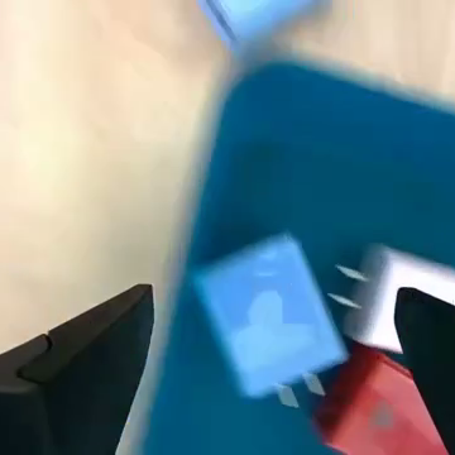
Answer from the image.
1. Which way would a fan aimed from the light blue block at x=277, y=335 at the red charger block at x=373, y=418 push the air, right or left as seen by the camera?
Right.
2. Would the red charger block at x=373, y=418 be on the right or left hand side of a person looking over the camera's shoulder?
Right.
